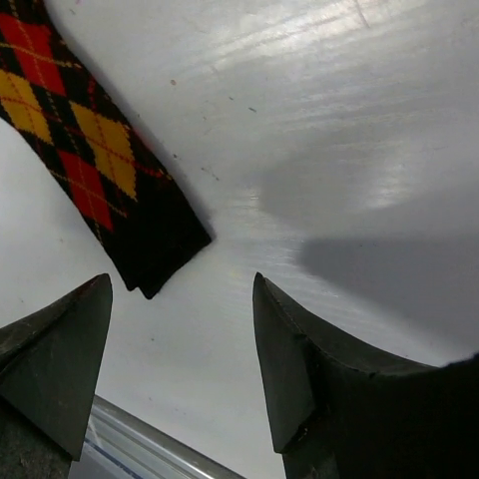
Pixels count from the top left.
Q1. The sock seen at (3,45): nearer than 30 cm to the end effector's fingertips? Answer yes or no.
A1. Yes.

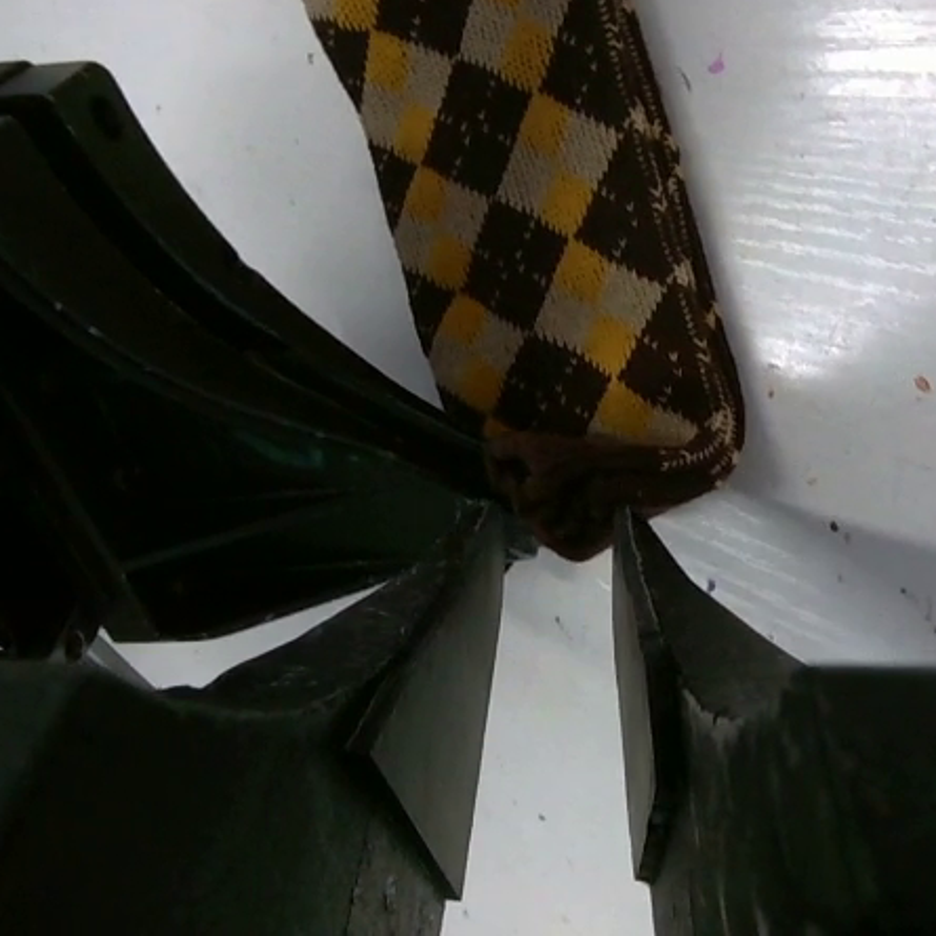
Q2. The tan argyle sock seen at (486,51): nearer than 5.1 cm to the end effector's fingertips? Answer yes or no.
A2. No.

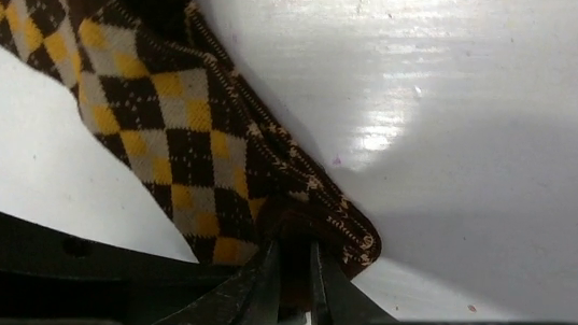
Q3. The tan argyle sock seen at (84,12): nearer than 6 cm to the end effector's fingertips? Answer yes or no.
A3. No.

